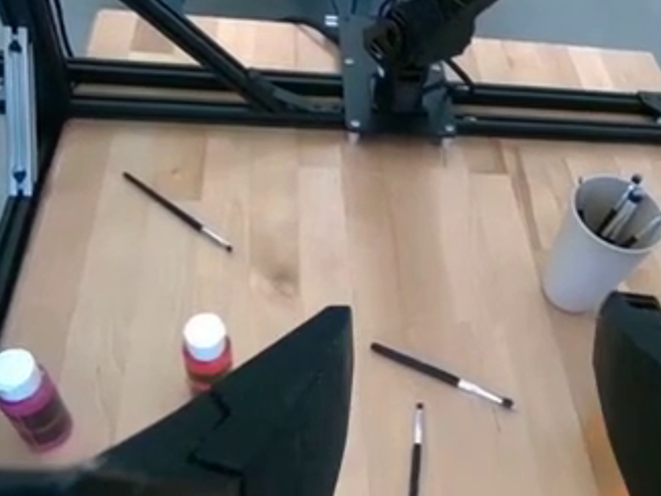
What would it take, sideways and vertically, for the arm to point at the red paint bottle at column 25, row 392?
Left 26.1 cm and down 19.2 cm
Find the distance between the red paint bottle at column 25, row 392 and the camera.
41.7 cm
